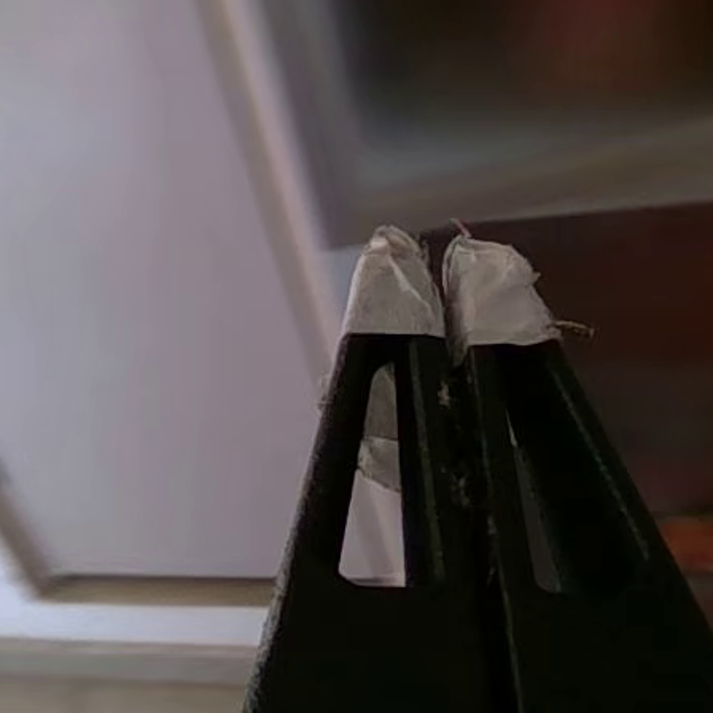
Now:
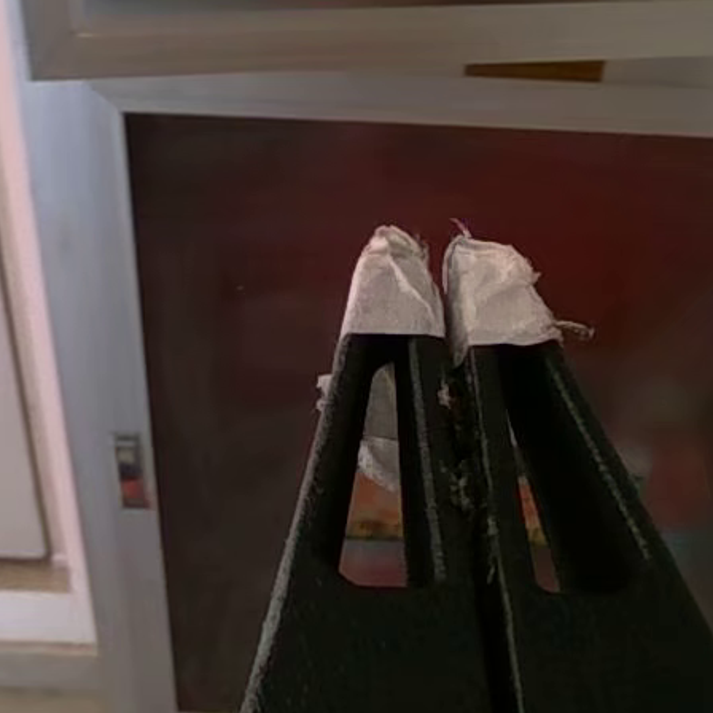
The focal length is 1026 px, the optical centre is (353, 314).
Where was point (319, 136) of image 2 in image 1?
[594, 226]
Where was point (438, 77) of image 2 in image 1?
[708, 158]
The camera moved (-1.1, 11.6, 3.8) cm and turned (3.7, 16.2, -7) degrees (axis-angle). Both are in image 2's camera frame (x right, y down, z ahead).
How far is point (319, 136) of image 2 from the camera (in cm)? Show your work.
In image 1: (594, 226)
Lens distortion: small
With the camera's turn undone = (594, 226) rotated by (-3.7, -16.2, 7) degrees = (305, 306)
Parallax in y = 306 - 136 = 170 px
Pixels from centre = 306 - 314 = -8 px
Depth = (focal length · move down - pixels from centre · move ahead) / parallax = (1026 · 11.6 - (-8) · 3.8) / 170 = (11901.6 - (-30.4)) / 170 = 11932 / 170 = 70.2 cm
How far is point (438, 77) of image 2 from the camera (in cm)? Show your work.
In image 1: (708, 158)
Lens distortion: small
With the camera's turn undone = (708, 158) rotated by (-3.7, -16.2, 7) degrees = (415, 257)
Parallax in y = 257 - 77 = 180 px
Pixels from centre = 257 - 314 = -57 px
Depth = (focal length · move down - pixels from centre · move ahead) / parallax = (1026 · 11.6 - (-57) · 3.8) / 180 = (11901.6 - (-216.6)) / 180 = 12118.2 / 180 = 67.3 cm
